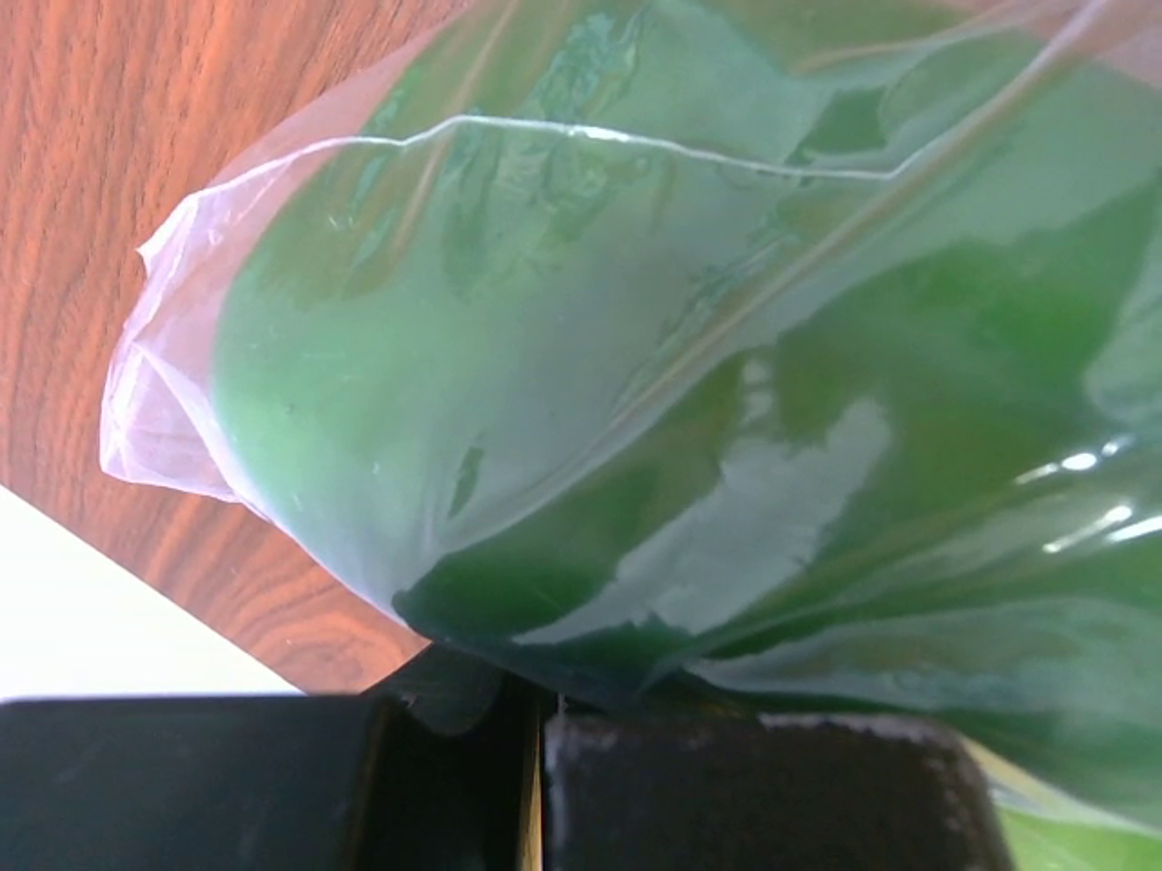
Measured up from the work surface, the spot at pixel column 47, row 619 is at 0.022 m.
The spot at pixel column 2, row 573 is 0.017 m above the work surface.
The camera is 0.106 m above the work surface.
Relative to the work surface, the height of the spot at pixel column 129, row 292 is 0.000 m.
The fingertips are 0.021 m off the work surface.
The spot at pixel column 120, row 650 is 0.017 m above the work surface.
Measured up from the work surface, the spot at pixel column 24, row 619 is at 0.026 m.
